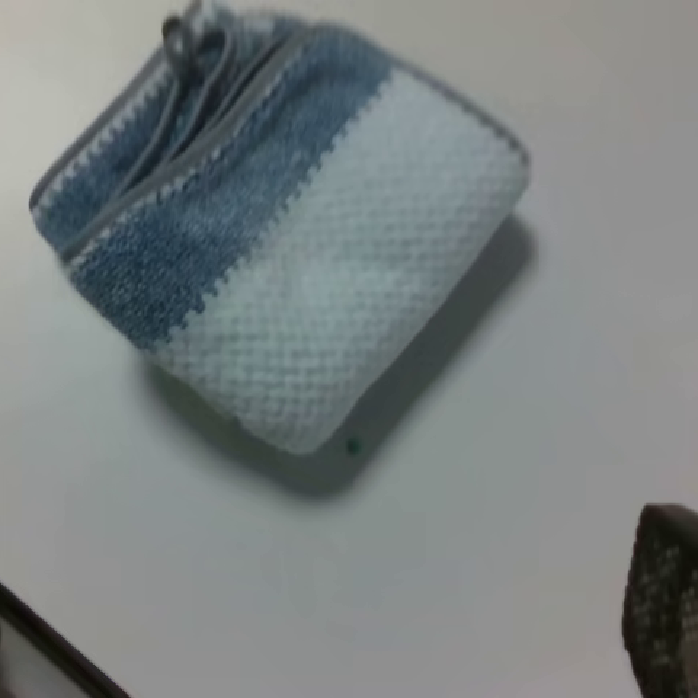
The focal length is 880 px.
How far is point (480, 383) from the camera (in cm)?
44.3
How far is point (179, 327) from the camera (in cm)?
36.0
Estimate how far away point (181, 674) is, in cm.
41.5
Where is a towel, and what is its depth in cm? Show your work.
Position in the image: (282, 218)
Endpoints: (150, 357), (389, 53)
Span in pixels = sqrt((389 - 150)**2 + (357 - 53)**2) = 387 px
Actual span ~ 17.6 cm
Depth = focal length * actual span / span in pixels = 880 * 17.6 / 387 = 40.0 cm
